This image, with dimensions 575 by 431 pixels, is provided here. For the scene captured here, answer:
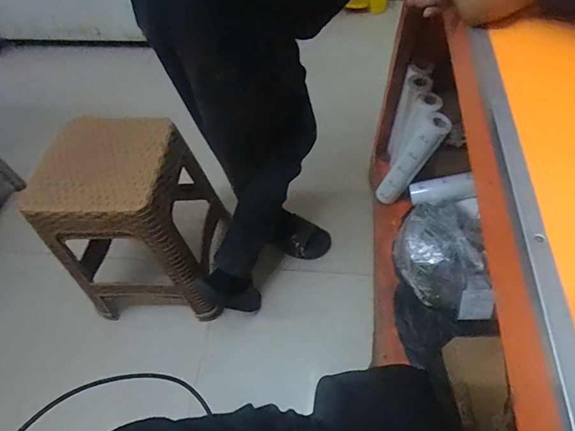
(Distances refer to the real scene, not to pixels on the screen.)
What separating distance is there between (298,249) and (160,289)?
1.449 ft

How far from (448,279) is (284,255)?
52.1cm

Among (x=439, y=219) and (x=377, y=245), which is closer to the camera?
(x=439, y=219)

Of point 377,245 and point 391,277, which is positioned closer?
point 391,277

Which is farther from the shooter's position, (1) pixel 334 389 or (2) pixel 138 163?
(2) pixel 138 163

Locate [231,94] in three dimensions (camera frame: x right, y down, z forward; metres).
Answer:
(-0.120, -0.259, 0.841)

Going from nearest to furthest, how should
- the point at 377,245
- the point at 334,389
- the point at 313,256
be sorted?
1. the point at 334,389
2. the point at 377,245
3. the point at 313,256

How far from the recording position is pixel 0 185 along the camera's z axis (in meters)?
1.394

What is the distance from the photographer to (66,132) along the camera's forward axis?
3.030 ft

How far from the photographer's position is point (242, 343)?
4.016ft

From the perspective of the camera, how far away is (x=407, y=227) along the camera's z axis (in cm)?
103.8

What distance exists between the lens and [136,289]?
111.5 centimetres

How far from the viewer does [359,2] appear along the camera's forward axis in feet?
7.176

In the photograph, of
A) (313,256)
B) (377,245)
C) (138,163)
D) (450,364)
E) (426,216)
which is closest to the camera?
(450,364)

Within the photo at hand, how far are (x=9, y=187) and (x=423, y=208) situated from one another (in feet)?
4.576

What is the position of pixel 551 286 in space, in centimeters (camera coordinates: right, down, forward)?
(17.4, 4.7, 24.9)

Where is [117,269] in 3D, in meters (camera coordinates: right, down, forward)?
(-0.552, 0.177, 1.276)

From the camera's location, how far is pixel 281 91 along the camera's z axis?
889 mm

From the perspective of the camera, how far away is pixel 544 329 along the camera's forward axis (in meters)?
0.236

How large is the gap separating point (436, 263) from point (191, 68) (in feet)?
2.333

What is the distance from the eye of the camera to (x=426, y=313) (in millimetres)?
971

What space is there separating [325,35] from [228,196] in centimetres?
122.9

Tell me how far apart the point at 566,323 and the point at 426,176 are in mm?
892
